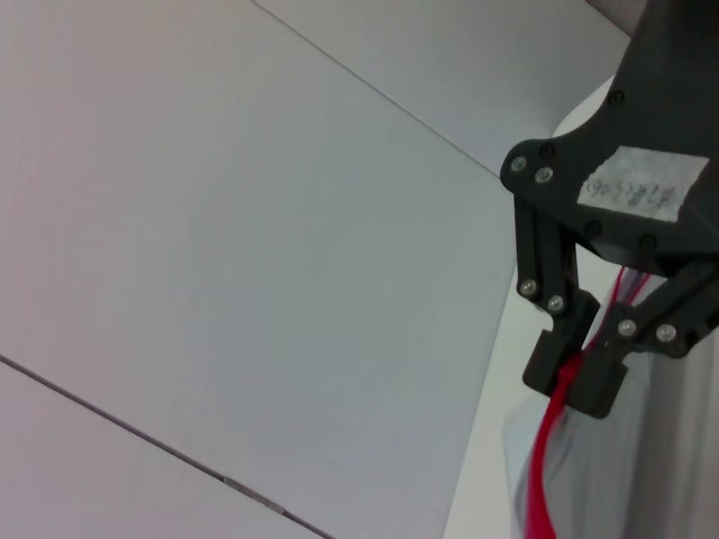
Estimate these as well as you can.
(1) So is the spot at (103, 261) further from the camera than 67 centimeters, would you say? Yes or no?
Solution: No.
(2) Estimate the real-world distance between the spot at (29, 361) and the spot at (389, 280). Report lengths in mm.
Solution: About 269 millimeters.
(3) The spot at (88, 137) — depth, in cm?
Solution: About 47.9 centimeters.
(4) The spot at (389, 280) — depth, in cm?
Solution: About 55.3 centimeters.
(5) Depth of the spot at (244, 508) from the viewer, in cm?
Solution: About 41.5 centimeters.
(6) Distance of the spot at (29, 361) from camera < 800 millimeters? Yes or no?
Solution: Yes.
